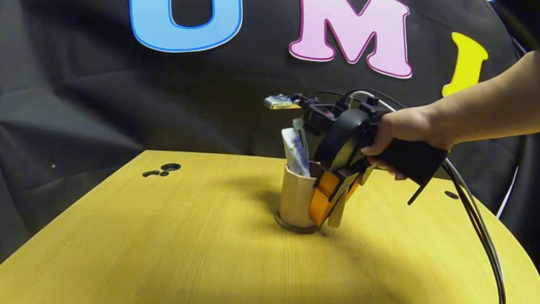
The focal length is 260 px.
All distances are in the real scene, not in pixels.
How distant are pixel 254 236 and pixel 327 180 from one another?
14.5cm

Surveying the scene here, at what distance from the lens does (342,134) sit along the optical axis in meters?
0.286

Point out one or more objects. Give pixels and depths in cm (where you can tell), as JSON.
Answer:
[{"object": "beige cup", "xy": [294, 195], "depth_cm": 39.0}, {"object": "black cloth wall", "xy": [55, 92], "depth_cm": 51.9}, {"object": "black cable", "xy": [490, 251]}, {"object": "yellow desktop", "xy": [189, 259], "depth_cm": 29.5}, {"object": "round coaster", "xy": [291, 228], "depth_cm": 39.3}]

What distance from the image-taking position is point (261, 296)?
24.7 centimetres

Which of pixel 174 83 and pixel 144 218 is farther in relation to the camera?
pixel 174 83

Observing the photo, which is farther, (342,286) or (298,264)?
(298,264)

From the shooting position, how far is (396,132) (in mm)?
274

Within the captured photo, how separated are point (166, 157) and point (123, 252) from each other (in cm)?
43.5

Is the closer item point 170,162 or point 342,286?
point 342,286

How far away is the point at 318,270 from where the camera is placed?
0.995 feet

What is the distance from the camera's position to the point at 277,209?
0.457 metres

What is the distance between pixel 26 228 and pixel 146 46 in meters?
0.699

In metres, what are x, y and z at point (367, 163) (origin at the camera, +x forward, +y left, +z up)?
(0.343, -0.138, -0.013)

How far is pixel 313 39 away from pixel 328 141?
17.44 inches

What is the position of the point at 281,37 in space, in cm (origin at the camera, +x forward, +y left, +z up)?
(59.0, -4.8, 32.9)

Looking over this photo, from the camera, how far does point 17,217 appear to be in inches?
17.64

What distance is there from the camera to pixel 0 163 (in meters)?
0.412

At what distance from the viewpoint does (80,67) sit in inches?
20.82
